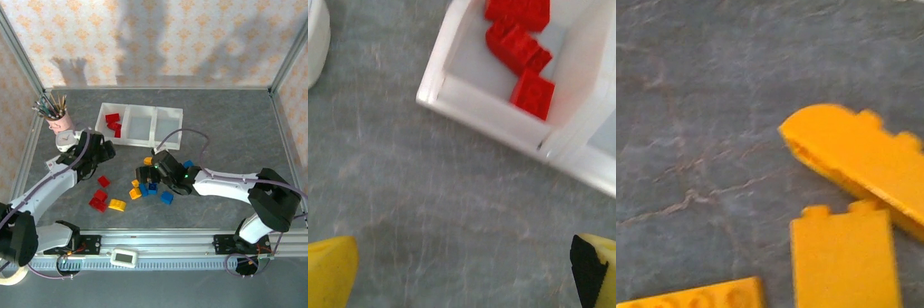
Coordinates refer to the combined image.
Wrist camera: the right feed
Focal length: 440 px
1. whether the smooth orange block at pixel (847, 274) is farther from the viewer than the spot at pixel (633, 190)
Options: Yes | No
No
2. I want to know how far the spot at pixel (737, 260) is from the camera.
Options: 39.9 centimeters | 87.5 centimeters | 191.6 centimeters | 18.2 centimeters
18.2 centimeters
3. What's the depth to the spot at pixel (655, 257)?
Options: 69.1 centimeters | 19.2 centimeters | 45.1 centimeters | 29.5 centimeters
19.2 centimeters
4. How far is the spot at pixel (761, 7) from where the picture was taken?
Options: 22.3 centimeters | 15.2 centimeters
22.3 centimeters
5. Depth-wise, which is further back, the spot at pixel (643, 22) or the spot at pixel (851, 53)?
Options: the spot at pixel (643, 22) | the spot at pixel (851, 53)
the spot at pixel (643, 22)
